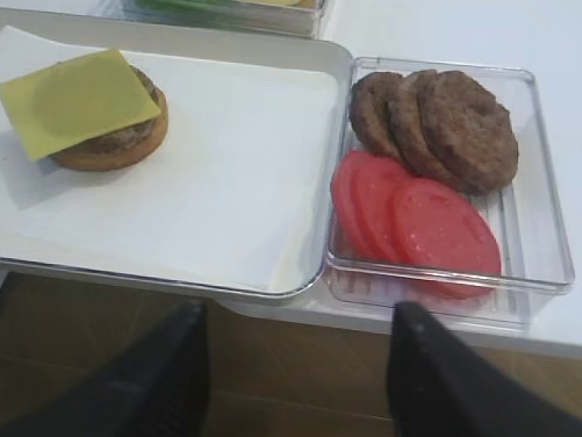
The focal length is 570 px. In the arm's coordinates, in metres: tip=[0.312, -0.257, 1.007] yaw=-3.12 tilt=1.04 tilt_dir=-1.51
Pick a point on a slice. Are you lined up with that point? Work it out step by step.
Slice: pixel (442, 233)
Where the gripper would land if lowered vertically: below the image
Error right in the image ≈ 0.078 m
Error up in the image ≈ 0.154 m
Image right, in the arm's axes = (cos(yaw), sin(yaw)) = (cos(-3.12), sin(-3.12)) = (-1.000, -0.022)
Image up, in the arm's axes = (-sin(yaw), cos(yaw)) = (0.022, -1.000)
Move = error right * image right + error up * image up = 0.078 * (-1.000, -0.022) + 0.154 * (0.022, -1.000) = (-0.075, -0.156) m
New position = tip + move = (0.312, -0.257) + (-0.075, -0.156) = (0.237, -0.413) m
Length of the move = sqrt((-0.075)^2 + (-0.156)^2) = 0.173 m
Lined up (within 0.02 m)? 0.173 >= 0.02, so no
